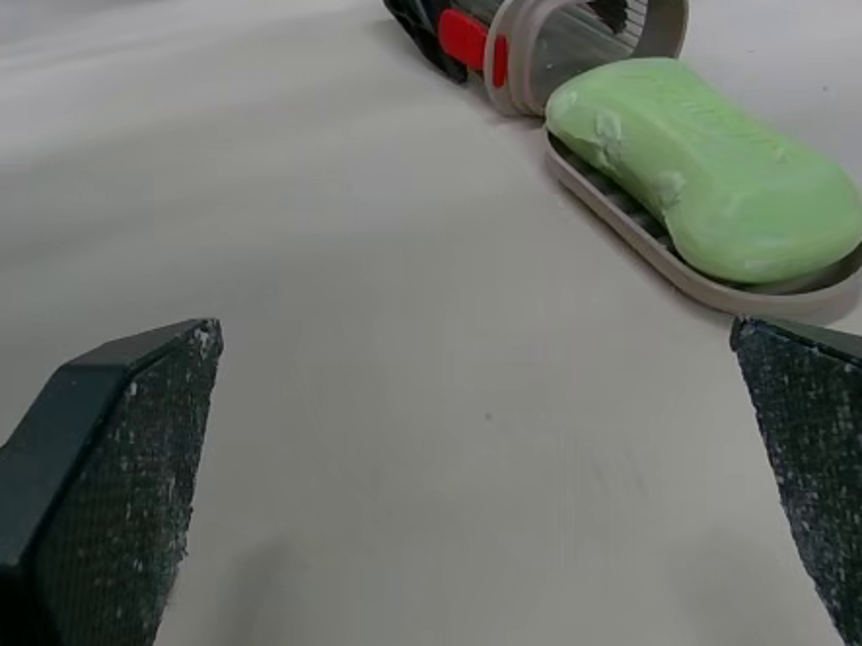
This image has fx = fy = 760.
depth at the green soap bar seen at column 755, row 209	171 millimetres.
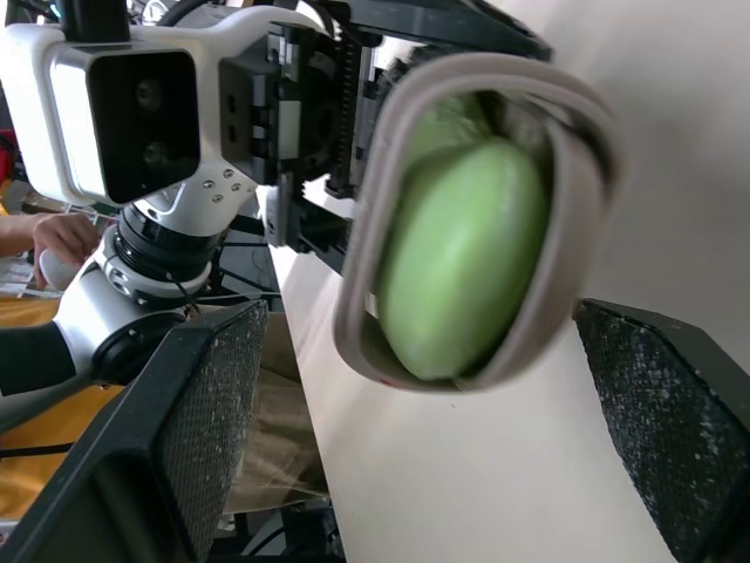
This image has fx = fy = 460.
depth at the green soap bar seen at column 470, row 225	71 millimetres.
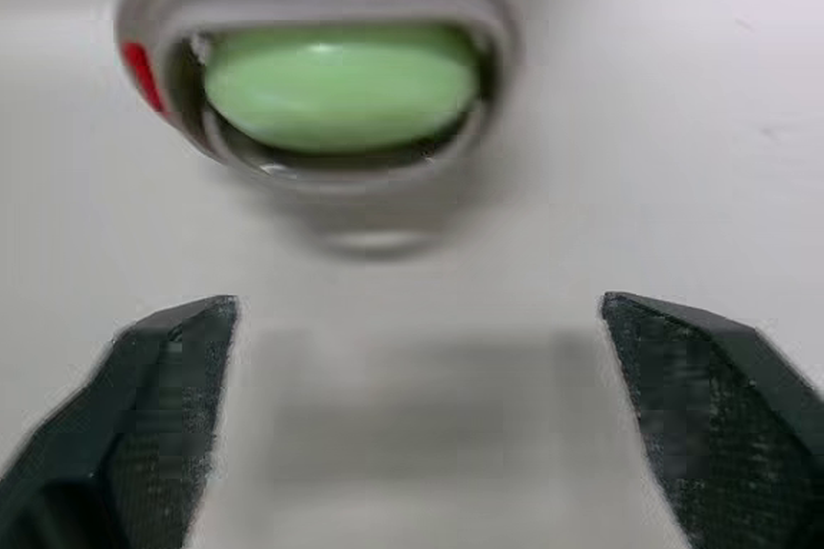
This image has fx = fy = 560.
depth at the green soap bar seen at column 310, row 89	86 millimetres.
